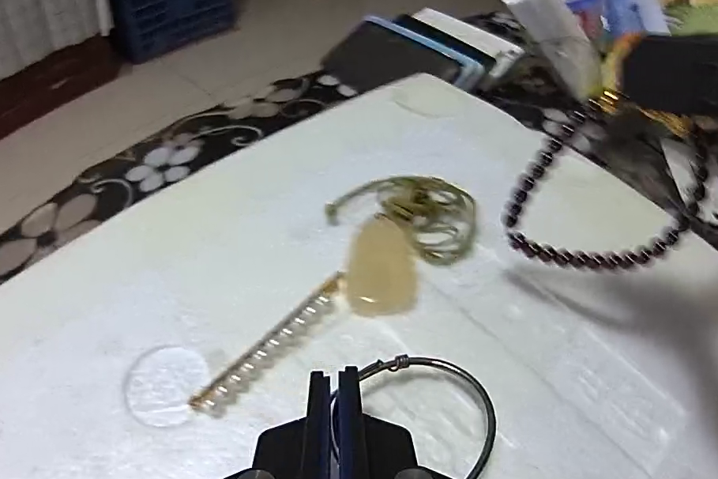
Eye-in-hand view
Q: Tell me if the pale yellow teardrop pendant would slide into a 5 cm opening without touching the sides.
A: Yes.
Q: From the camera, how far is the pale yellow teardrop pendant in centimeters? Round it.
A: 16 cm.
